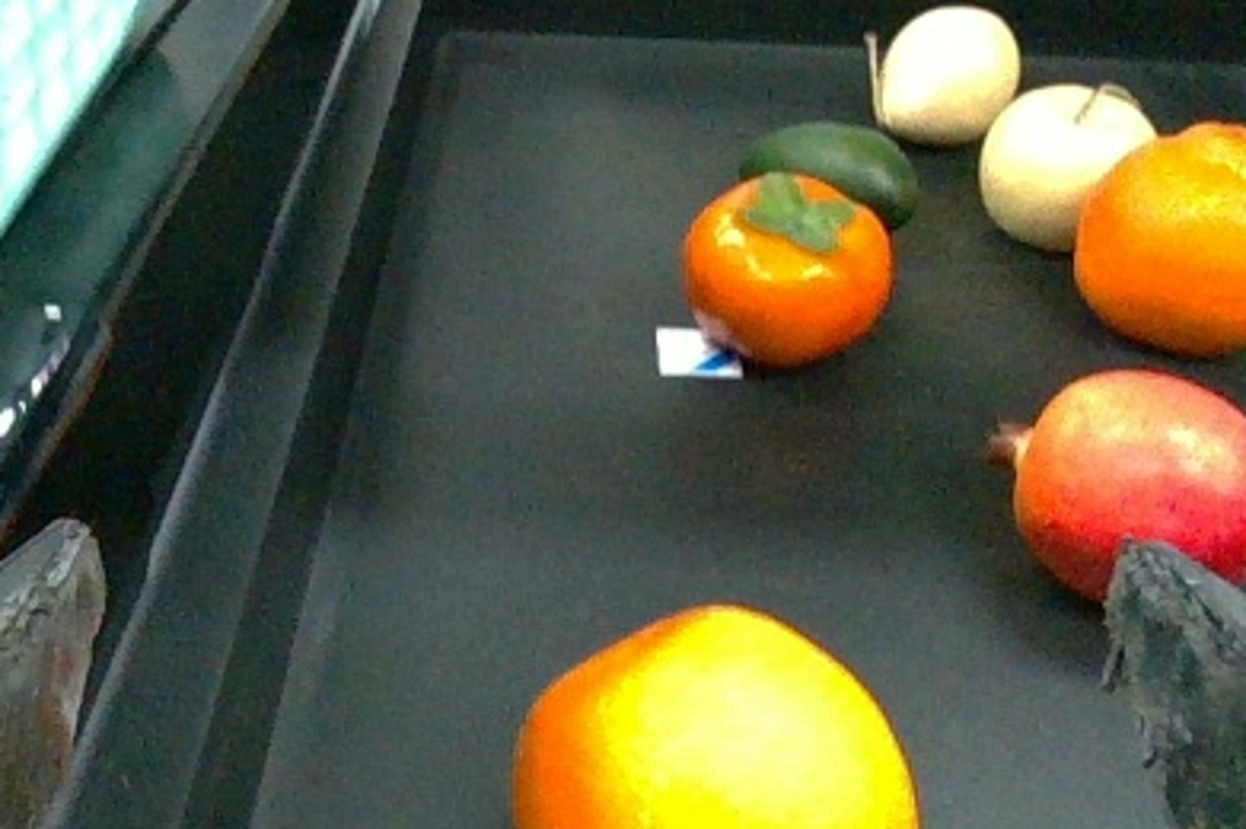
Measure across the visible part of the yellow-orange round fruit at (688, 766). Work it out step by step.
True size ≈ 9.6 cm
Edge pixels: (514, 756), (912, 780)
Apparent size = sqrt((912 - 514)^2 + (780 - 756)^2) = 399 px
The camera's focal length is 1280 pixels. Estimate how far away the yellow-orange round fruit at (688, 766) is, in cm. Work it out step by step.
Distance = focal length * true size / apparent size = 1280 * 9.6 / 399 = 30.8 cm
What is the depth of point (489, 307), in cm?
62.3
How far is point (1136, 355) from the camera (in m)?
0.59
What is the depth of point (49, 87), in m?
0.32
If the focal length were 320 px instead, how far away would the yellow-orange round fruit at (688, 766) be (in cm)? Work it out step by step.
Distance = focal length * true size / apparent size = 320 * 9.6 / 399 = 7.7 cm
